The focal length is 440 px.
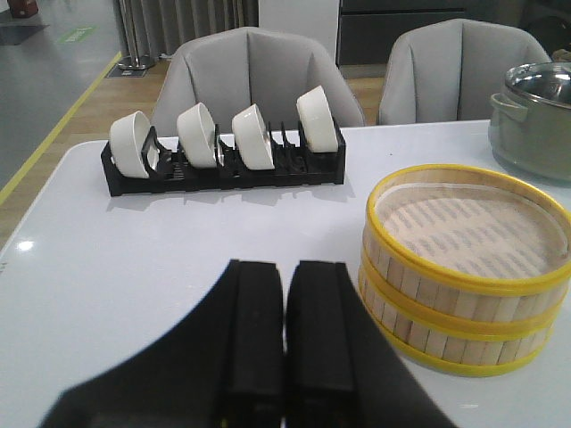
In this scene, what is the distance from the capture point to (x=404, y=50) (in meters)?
1.115

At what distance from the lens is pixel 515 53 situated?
44.44 inches

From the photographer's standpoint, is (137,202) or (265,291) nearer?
(265,291)

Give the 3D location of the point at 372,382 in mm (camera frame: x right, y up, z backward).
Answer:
(14, -31, -73)

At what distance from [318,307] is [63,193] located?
769 millimetres

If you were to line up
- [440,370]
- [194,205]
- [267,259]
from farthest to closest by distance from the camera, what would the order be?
[194,205] > [267,259] > [440,370]

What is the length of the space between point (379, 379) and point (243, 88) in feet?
3.423

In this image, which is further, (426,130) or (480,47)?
(480,47)

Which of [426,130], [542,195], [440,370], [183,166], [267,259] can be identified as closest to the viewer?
[440,370]

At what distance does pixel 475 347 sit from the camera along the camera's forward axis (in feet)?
1.428

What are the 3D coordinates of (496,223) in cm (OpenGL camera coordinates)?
(25.1, -3.5, -52.6)

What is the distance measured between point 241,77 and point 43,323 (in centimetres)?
71.7

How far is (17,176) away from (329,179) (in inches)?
89.91

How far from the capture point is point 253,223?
0.686 metres

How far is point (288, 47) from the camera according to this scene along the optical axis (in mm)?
1052

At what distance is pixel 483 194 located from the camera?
1.860 ft

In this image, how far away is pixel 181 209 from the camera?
716mm

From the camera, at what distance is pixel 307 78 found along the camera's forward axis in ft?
3.541

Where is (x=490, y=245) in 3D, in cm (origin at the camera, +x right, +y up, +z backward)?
(22.8, -5.8, -49.2)

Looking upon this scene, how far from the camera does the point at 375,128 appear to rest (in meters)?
0.977

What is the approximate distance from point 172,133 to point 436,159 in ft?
1.840

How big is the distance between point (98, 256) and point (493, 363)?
513 mm

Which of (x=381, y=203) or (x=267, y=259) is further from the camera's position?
(x=267, y=259)
